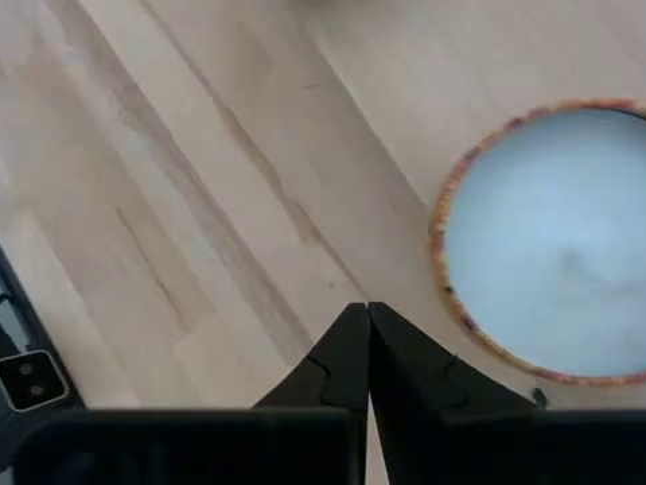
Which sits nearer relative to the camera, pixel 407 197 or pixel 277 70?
pixel 407 197

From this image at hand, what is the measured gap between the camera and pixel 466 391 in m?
0.062

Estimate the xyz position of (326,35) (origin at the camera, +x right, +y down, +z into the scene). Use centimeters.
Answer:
(0.2, -14.2, 30.0)

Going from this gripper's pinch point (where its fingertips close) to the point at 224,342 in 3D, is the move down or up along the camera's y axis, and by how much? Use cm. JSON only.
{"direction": "down", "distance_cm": 5.2}

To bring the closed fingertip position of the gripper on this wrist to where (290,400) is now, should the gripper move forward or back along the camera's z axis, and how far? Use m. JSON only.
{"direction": "back", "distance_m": 0.050}

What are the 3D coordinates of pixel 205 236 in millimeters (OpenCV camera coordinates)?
(-86, -4, 317)

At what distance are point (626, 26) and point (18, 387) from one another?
454mm

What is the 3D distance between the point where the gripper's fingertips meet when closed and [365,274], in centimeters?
17.4

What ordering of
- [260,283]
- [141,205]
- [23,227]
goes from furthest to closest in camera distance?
1. [23,227]
2. [141,205]
3. [260,283]

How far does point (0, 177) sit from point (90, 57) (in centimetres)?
13.3

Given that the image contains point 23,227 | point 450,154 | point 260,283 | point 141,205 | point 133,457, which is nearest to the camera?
point 133,457

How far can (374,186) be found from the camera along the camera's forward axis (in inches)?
11.19

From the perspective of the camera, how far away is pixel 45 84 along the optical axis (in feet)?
1.211

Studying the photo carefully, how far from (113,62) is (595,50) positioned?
344mm

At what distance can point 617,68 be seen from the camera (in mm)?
248

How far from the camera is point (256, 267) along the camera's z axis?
11.97 inches

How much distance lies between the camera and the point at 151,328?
325mm

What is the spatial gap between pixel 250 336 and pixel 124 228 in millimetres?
134

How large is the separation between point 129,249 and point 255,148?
0.126m

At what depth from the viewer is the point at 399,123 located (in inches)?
11.11

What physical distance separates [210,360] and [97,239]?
0.136 metres

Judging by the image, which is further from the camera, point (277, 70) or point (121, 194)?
point (121, 194)

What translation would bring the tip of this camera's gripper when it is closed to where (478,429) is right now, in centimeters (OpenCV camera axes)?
(0.6, 0.0, -6.4)

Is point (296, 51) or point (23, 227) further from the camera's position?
point (23, 227)

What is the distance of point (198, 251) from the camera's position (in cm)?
31.8

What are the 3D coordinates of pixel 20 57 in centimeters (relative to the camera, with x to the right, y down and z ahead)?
(-26.5, -16.2, 37.9)

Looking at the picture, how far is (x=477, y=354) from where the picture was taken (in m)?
0.261
